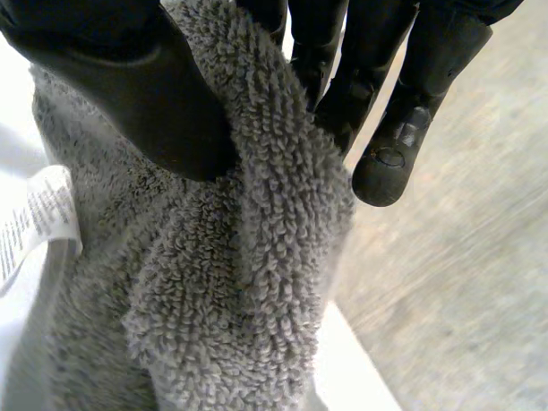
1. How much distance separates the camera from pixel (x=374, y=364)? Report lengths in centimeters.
66.6cm
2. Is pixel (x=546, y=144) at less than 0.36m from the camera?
no
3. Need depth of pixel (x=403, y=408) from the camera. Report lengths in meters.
0.624m
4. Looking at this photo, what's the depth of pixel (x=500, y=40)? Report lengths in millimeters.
678mm
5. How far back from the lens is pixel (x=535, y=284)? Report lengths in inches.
22.3in
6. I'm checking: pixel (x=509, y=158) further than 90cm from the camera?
no
